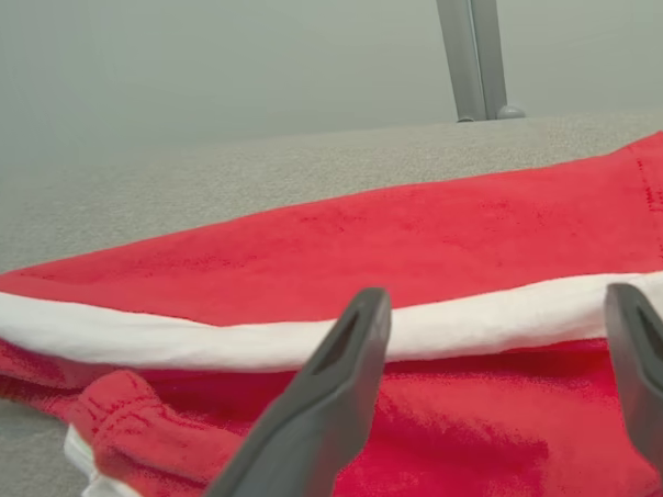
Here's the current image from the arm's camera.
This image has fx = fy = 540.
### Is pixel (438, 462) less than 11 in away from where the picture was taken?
yes

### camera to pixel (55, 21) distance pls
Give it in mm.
862 mm

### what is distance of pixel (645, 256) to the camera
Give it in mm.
180 mm

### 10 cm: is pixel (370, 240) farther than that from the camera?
yes

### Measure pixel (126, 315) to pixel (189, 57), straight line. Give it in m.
0.681 m

